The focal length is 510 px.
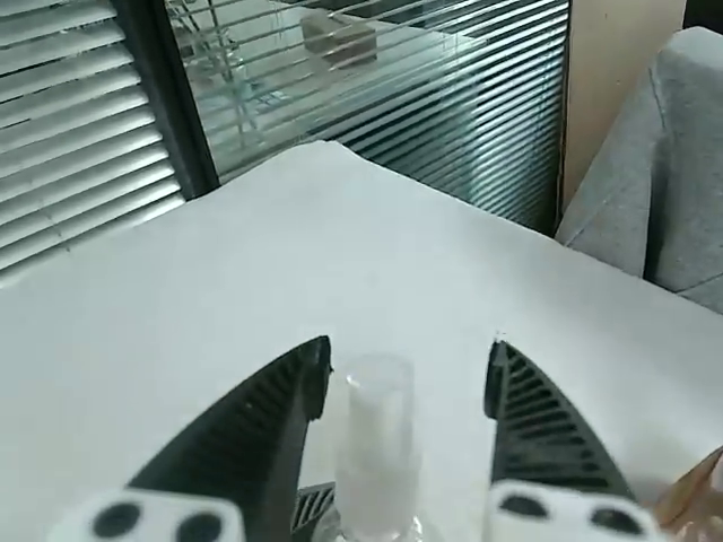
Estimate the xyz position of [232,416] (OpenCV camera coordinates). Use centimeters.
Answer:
(-2.7, 2.8, 9.9)

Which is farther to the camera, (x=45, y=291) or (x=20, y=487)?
(x=45, y=291)

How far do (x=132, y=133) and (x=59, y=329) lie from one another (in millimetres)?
243

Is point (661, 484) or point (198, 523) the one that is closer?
point (198, 523)

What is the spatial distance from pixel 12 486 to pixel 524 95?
1.076 metres

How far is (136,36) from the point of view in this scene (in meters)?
0.549

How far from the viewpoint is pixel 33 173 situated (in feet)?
1.798

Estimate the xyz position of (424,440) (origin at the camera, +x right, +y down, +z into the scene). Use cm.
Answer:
(3.8, 12.1, 36.3)

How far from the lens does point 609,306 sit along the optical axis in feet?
1.453

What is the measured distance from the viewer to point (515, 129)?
1132mm

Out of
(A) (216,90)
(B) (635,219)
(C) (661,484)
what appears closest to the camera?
(C) (661,484)

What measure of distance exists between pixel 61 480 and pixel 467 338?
0.325m

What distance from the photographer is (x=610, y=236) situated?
48.8 centimetres

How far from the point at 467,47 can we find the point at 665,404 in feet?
2.442

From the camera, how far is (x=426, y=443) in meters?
0.362

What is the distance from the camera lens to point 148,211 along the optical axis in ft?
2.083

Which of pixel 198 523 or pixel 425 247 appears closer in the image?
pixel 198 523

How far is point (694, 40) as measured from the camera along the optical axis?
1.249 ft

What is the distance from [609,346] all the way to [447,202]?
246 millimetres

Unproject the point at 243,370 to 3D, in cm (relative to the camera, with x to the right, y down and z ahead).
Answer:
(-10.7, 8.4, 42.8)

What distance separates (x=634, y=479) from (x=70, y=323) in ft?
1.623

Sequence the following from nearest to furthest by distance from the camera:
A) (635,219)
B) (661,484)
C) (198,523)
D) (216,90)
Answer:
1. (198,523)
2. (661,484)
3. (635,219)
4. (216,90)

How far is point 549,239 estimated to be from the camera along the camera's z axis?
51.9cm
